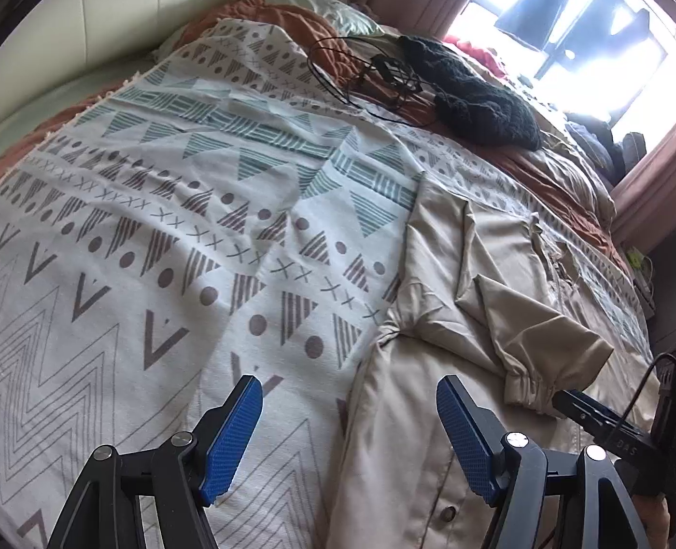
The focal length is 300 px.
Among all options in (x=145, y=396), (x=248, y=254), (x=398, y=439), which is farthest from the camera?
(x=248, y=254)

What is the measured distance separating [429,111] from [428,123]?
0.176 ft

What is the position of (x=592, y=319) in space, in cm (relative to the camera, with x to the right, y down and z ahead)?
(55.4, 8.3, 46.2)

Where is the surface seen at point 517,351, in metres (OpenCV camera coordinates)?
(0.196, 0.081, 0.271)

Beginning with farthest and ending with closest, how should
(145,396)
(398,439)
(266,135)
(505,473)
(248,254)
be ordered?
(266,135)
(248,254)
(398,439)
(145,396)
(505,473)

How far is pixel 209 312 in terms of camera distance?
0.664 ft

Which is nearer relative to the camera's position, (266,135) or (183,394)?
(183,394)

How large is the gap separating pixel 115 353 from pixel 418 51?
1.108 metres

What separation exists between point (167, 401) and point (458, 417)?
178 mm

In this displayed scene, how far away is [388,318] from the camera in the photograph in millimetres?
253

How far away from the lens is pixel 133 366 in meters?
0.167

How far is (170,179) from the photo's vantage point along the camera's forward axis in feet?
0.926

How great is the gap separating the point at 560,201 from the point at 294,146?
0.838m

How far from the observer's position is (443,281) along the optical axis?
322 millimetres

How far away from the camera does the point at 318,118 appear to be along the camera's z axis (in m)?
0.476

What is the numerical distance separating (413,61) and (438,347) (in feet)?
3.159

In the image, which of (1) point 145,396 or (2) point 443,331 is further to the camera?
(2) point 443,331

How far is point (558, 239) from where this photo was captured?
0.596m

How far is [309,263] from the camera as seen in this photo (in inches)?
10.62

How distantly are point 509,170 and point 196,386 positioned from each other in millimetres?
843

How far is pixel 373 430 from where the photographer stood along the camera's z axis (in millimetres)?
184

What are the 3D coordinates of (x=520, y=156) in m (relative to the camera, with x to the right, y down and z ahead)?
(0.541, -0.371, 0.719)

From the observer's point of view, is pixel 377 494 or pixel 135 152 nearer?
pixel 377 494
